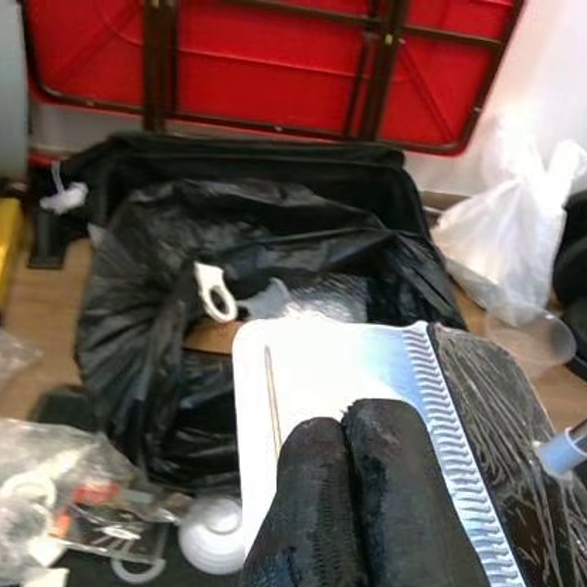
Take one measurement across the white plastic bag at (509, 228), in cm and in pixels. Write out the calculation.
True size: about 29.4 cm
Opposite edges: (475, 300), (543, 159)
Size in the image = sqrt((543 - 475)^2 + (300 - 159)^2) = 157 px
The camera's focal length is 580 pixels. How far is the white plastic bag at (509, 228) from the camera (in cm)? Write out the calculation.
Depth = focal length * true size / size in the image = 580 * 29.4 / 157 = 108.6 cm
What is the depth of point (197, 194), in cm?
83.5
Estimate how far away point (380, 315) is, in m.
0.873
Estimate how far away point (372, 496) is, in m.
0.070
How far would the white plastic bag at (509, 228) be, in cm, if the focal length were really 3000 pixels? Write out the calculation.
Depth = focal length * true size / size in the image = 3000 * 29.4 / 157 = 561.8 cm
